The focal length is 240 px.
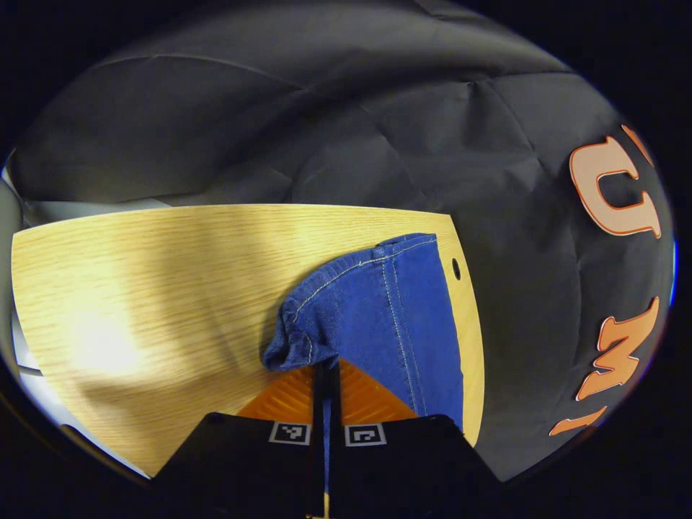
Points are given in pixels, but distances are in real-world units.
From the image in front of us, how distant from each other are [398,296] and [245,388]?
0.19 m

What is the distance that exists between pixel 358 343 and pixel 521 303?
23.31 inches

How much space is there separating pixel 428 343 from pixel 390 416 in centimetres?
24.7

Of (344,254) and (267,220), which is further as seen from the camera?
(344,254)

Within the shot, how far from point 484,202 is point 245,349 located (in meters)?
0.67

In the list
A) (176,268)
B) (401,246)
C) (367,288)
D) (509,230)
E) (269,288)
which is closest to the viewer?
(176,268)

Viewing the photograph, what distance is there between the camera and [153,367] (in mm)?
76

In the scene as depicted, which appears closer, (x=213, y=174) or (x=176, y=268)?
(x=176, y=268)

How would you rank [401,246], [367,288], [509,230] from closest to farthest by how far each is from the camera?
[367,288]
[401,246]
[509,230]

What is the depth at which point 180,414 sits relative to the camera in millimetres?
74

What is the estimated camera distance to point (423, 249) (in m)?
0.35

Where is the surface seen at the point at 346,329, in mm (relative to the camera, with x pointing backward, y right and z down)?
(-180, 1, 65)

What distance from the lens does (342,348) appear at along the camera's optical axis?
0.17 meters

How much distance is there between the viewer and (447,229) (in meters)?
0.55

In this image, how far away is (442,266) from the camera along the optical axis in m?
0.41

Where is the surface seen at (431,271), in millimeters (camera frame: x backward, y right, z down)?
(-358, 139, 21)

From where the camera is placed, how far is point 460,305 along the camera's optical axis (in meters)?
0.49

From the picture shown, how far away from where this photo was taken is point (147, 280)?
9.0cm

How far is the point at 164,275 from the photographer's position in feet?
0.32

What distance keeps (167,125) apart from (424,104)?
635mm

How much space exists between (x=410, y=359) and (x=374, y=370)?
3.01 inches

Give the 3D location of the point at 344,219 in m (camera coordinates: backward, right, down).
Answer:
(-0.232, -0.002, -0.046)

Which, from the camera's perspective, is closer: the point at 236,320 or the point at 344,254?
the point at 236,320
